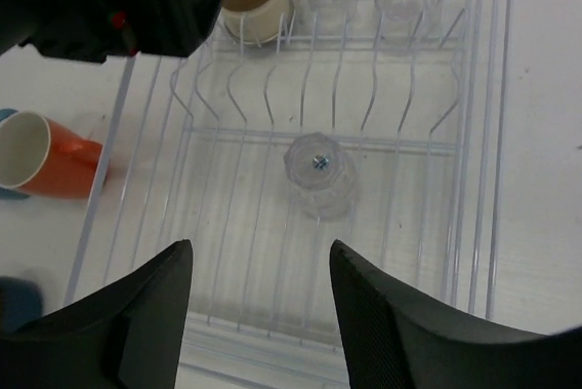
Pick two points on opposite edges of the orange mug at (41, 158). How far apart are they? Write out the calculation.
Physical size ≈ 7.6 cm
Edges: (32, 193), (52, 120)
Size in the image = √((52 - 32)² + (193 - 120)²) = 76 px
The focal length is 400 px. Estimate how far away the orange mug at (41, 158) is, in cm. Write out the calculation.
Depth = focal length · physical size / size in the image = 400 · 7.6 / 76 = 40.0 cm
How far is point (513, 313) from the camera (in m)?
0.33
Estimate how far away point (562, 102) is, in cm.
35.1
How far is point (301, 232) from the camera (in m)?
0.39
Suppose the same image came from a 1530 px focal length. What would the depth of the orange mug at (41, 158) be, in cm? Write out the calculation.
Depth = focal length · physical size / size in the image = 1530 · 7.6 / 76 = 153.0 cm
